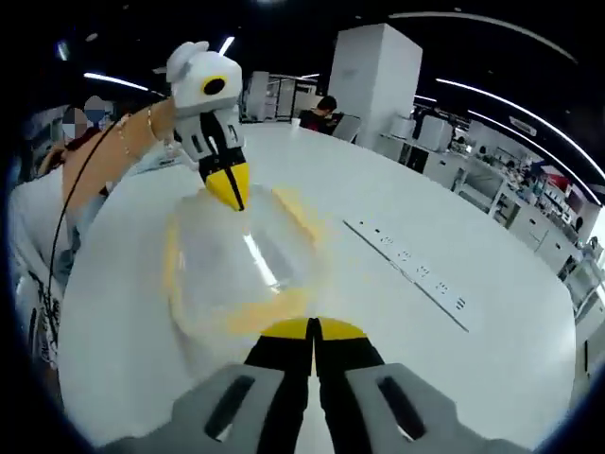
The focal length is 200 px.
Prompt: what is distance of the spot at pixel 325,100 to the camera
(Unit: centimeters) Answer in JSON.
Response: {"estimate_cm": 210.2}

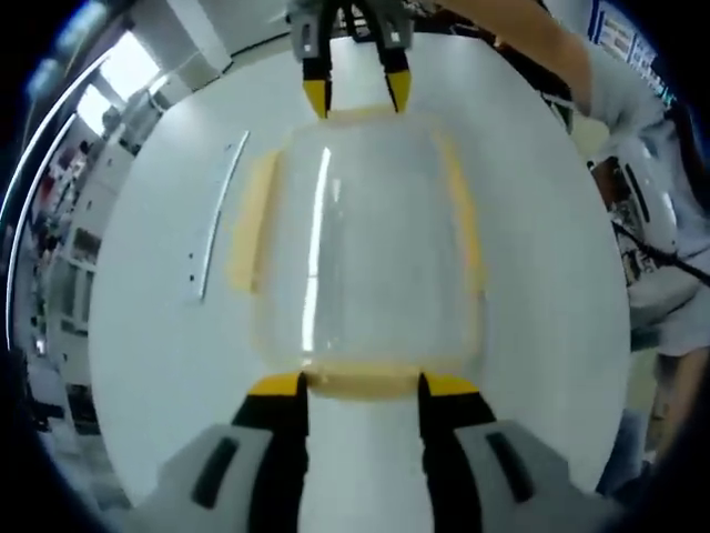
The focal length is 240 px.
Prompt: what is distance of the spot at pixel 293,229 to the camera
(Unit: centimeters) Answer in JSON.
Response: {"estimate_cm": 24.8}

